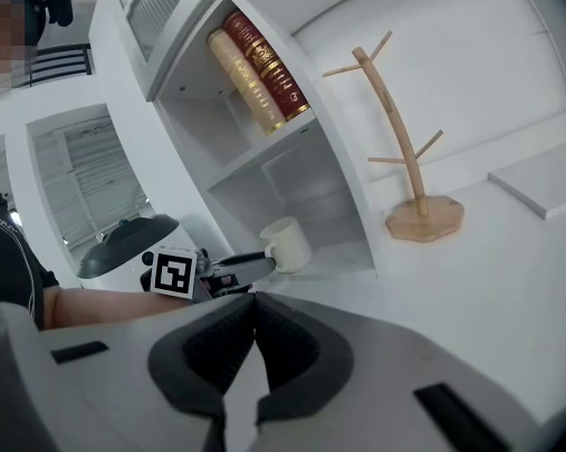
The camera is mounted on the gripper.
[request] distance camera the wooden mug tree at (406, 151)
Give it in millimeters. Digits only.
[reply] 251
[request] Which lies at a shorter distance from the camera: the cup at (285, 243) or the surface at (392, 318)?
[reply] surface at (392, 318)
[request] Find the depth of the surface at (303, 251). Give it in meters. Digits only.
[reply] 0.331
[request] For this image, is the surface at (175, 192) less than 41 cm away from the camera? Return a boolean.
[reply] False
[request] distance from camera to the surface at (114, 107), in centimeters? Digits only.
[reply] 76.6
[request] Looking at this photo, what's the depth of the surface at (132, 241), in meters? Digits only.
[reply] 0.472
